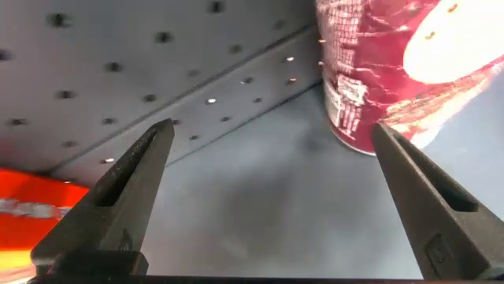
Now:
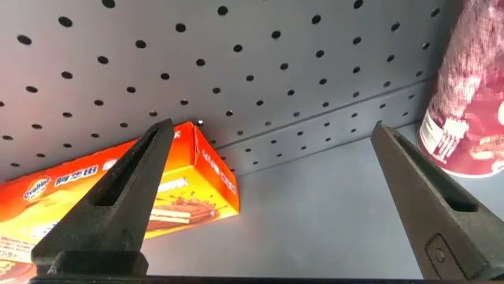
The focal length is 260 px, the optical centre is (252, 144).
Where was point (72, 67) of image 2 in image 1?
out of view
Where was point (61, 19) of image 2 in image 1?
out of view
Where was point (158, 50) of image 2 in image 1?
out of view
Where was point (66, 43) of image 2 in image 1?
out of view
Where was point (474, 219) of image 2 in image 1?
on the gripper
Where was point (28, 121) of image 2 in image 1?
out of view
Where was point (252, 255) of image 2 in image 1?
out of view
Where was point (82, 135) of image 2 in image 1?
out of view
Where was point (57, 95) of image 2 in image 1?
out of view
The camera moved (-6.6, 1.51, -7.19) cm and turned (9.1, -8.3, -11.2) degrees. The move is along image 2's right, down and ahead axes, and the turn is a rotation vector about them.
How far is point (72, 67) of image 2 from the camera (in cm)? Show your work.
In image 1: out of view, so can't triangulate
Depth ≈ 14.9 cm
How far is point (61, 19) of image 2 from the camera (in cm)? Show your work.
In image 1: out of view, so can't triangulate
Depth ≈ 12.8 cm
